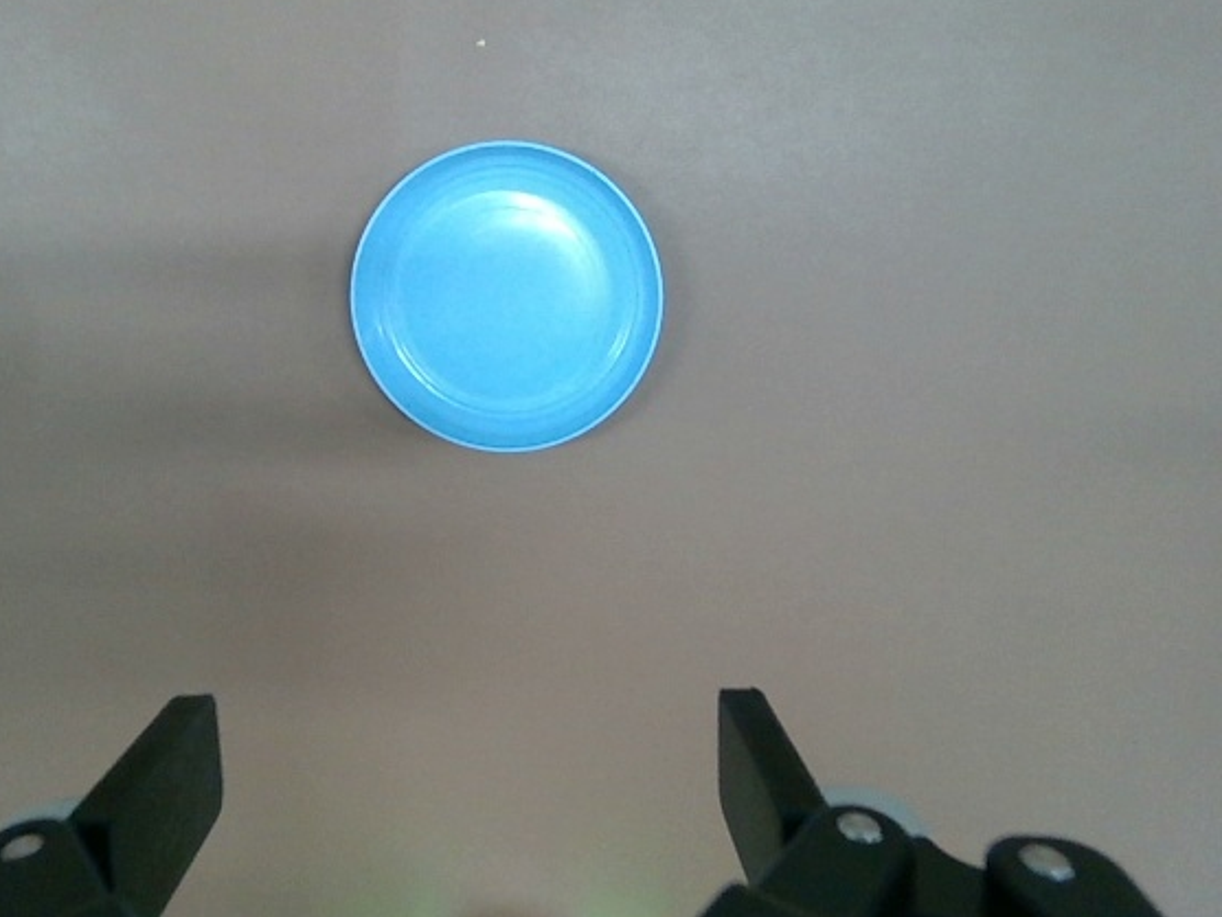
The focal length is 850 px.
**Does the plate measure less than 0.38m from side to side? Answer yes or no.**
Yes

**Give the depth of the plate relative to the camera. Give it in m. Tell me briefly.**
Depth: 0.544m.

